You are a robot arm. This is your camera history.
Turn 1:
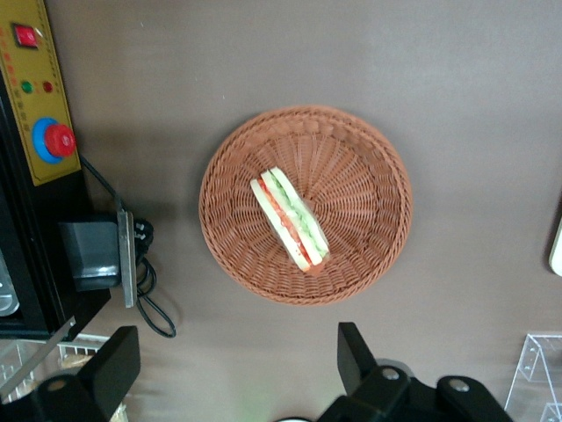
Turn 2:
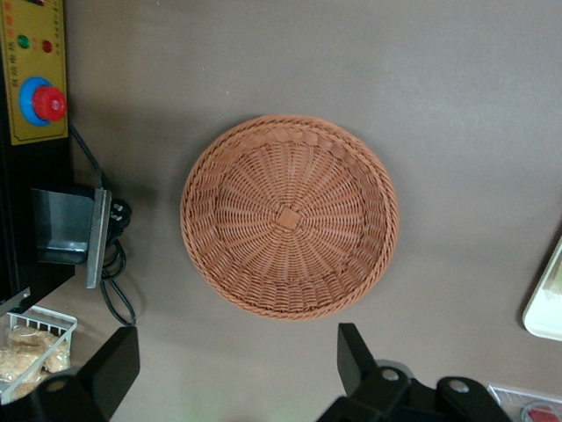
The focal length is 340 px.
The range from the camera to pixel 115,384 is 12.2 centimetres.
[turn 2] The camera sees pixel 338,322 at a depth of 56.2 centimetres.
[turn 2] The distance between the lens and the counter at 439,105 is 44.1 centimetres.
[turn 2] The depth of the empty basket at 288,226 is 49.8 centimetres.
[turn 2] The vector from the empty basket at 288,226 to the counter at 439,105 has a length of 25.7 centimetres.
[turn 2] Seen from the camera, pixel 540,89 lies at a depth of 42.6 centimetres.
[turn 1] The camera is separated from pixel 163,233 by 55.2 centimetres.
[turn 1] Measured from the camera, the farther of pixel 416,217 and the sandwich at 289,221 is pixel 416,217.
